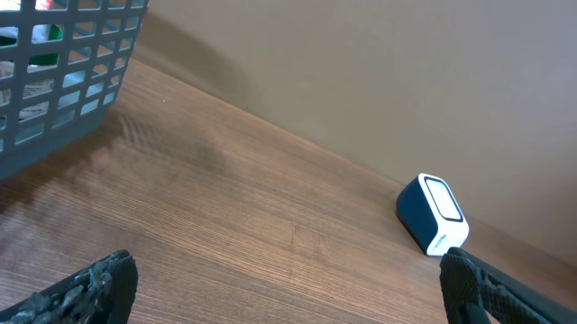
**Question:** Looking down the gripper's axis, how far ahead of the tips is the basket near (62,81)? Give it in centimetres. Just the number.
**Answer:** 17.5

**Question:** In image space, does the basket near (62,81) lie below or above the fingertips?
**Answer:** above

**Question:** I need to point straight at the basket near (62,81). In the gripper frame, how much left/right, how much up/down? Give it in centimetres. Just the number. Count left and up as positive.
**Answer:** (18.8, 2.7)

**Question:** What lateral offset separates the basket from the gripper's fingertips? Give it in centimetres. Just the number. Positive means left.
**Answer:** 18.8

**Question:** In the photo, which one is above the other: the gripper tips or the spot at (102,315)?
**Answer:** the gripper tips

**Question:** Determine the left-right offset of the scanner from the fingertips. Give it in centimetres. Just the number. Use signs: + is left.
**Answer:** -23.1

